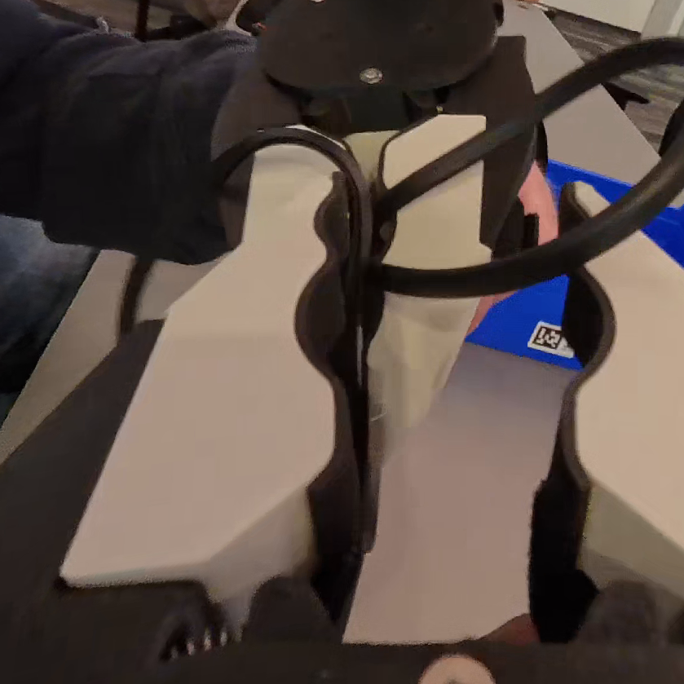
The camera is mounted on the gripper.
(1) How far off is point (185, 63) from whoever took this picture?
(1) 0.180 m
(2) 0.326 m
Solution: 2
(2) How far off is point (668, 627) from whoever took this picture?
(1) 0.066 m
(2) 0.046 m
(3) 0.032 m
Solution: 1
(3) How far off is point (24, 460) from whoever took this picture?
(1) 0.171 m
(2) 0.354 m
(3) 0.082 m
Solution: 3
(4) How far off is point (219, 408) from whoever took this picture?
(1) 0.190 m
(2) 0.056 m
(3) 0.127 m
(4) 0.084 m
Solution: 4
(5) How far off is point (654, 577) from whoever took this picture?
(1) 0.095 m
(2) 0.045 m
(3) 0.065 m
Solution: 3
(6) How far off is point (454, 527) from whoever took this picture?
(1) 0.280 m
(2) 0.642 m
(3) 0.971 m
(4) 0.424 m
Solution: 4
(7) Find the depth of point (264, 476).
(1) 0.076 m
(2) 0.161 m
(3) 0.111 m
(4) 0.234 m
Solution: 1
